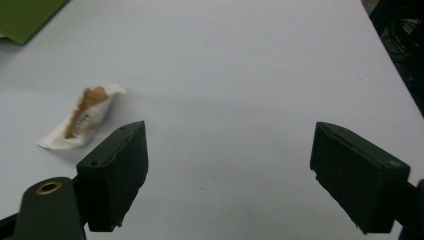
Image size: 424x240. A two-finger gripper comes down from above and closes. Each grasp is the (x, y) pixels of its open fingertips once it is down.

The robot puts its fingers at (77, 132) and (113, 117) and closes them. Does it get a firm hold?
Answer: No

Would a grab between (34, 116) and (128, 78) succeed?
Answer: No

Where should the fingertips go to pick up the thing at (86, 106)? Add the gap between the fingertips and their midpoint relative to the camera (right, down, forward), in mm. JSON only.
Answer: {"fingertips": [[41, 147], [143, 105]], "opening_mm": 70, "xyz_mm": [-80, 4, 150]}

